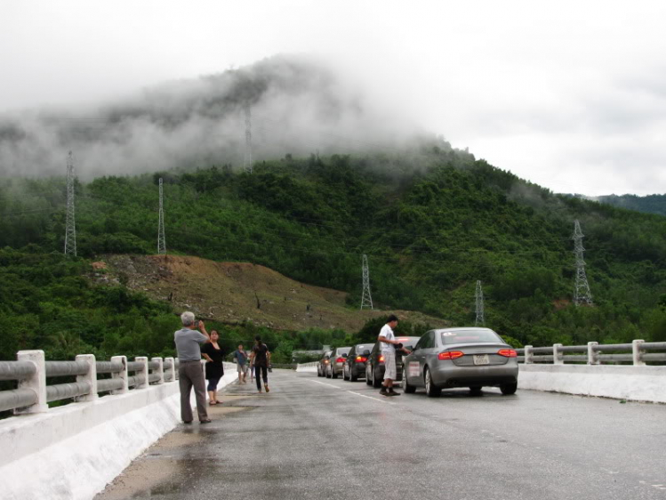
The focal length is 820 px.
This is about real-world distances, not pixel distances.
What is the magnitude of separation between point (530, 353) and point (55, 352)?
60197 mm

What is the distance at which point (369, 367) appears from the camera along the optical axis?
26032 millimetres

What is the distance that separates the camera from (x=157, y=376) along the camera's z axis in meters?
15.4

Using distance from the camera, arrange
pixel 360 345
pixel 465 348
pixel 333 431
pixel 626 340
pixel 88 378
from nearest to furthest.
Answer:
pixel 88 378 → pixel 333 431 → pixel 465 348 → pixel 360 345 → pixel 626 340

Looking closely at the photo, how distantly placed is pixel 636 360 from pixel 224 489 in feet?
39.0

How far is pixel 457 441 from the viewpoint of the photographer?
9.31 meters

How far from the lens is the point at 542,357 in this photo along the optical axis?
22643mm

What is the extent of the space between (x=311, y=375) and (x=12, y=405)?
48.9 meters

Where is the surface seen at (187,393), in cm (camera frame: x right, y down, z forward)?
(-236, 232, 1331)

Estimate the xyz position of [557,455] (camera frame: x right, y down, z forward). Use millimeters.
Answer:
(2138, 1964, 7864)

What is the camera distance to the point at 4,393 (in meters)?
5.94

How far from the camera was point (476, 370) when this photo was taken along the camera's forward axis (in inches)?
693

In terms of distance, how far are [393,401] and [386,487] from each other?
10.8 metres

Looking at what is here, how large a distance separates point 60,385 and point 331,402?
35.0ft

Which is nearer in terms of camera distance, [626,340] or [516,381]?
[516,381]

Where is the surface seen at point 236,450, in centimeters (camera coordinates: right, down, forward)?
(-111, 229, 941)

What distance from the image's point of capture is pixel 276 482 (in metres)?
6.99

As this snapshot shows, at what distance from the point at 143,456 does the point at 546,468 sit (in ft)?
14.9

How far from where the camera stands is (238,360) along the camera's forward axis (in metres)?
36.2

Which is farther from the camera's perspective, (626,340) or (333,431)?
(626,340)

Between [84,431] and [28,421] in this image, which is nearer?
[28,421]

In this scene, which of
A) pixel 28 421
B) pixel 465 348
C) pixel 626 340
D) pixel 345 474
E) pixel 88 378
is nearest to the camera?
pixel 28 421

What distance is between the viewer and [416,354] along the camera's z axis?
64.7 feet
